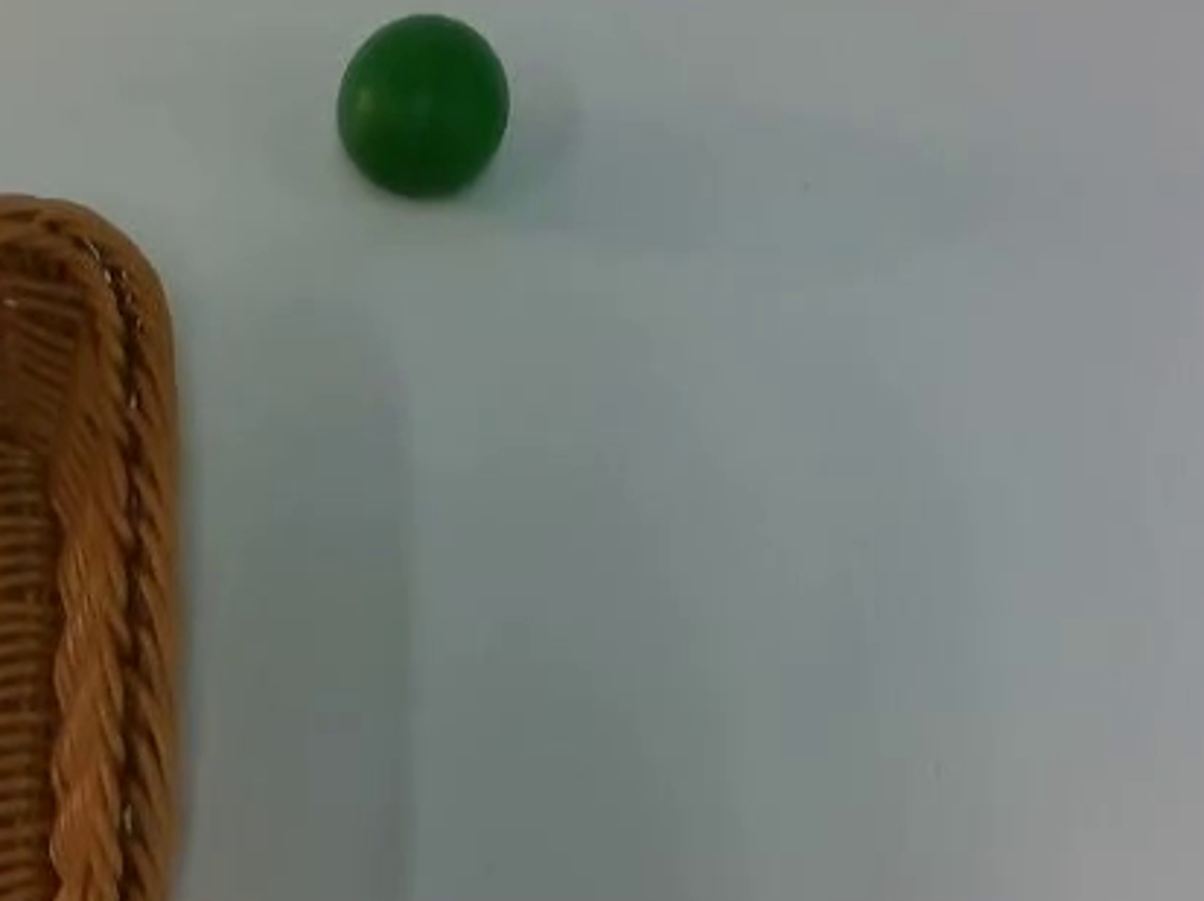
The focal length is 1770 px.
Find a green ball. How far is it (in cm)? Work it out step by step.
Pixel: (424, 103)
Edge pixels: (424, 16), (424, 196)
Apparent size = 196 - 16 = 180 px
Physical size ≈ 4.3 cm
Distance = focal length × physical size / apparent size = 1770 × 4.3 / 180 = 42.3 cm
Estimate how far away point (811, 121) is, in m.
0.474
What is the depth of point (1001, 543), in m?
0.423
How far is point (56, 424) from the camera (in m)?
0.409
